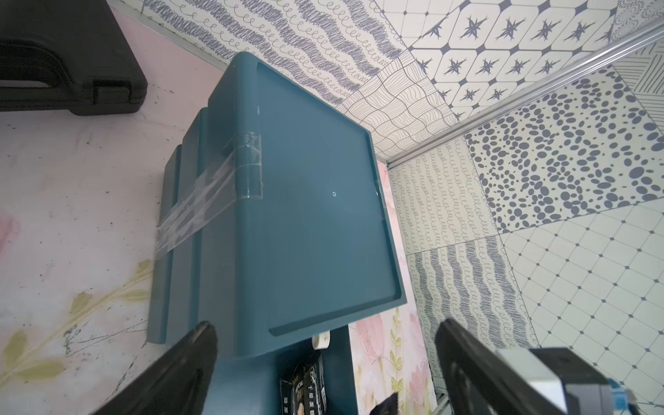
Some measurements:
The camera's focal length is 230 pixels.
The camera is separated from point (x=573, y=273) by 21.8 in.
The distance from point (x=573, y=273) to point (x=210, y=251) is 30.8 in.
Measured point to point, point (x=560, y=361) and point (x=322, y=375) are 9.9 in apart.
By my estimate, point (x=322, y=375) is 12.1 in from the camera.
Along the camera's viewing axis, point (x=560, y=361) is 5.8 in out.
Ranking point (x=415, y=65) and point (x=112, y=391) by depth, the farther comes out as point (x=415, y=65).
Seen from the camera, point (x=533, y=65) lies at a depth of 23.3 in.
